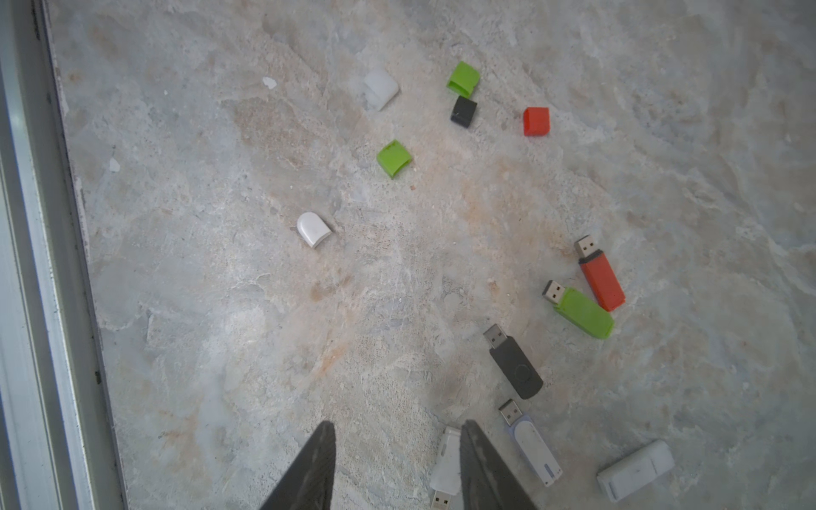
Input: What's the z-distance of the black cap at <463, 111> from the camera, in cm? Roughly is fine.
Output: ~21 cm
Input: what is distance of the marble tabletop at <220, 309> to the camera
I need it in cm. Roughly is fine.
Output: ~19 cm
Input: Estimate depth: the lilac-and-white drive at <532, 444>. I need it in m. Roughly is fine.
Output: ~0.20 m
